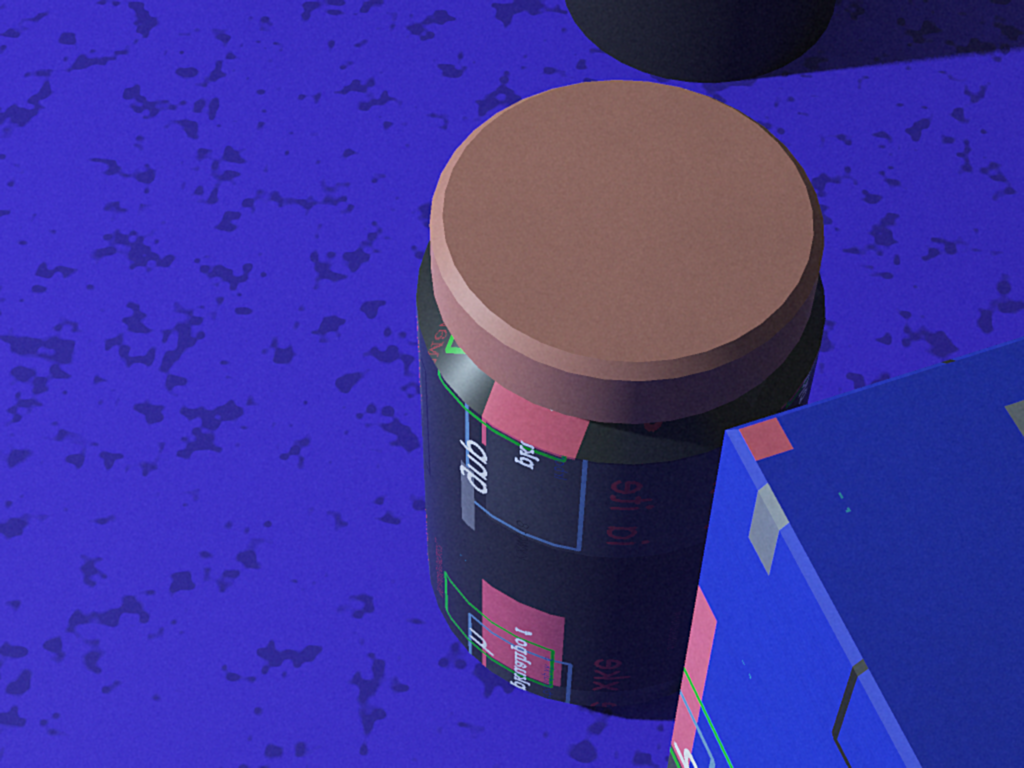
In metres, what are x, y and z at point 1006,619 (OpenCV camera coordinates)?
(0.040, 0.019, 0.159)

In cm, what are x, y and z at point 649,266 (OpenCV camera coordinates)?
(2.1, -1.8, 30.0)

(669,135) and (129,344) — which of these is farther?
(129,344)

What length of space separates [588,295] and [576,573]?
0.186 feet

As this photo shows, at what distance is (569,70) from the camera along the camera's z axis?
18.70 inches

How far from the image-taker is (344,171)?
1.493 ft

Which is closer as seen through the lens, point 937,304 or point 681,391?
point 681,391

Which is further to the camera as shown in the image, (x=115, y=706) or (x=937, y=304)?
(x=937, y=304)

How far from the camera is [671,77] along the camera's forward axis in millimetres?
473

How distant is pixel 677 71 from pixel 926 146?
6.1 centimetres

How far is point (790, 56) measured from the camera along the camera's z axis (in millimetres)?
475

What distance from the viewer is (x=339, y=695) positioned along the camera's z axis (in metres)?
0.377

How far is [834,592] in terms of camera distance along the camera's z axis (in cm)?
16.0

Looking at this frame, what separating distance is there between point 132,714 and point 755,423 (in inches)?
9.12

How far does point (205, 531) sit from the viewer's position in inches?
15.66

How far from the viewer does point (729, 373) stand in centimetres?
29.5
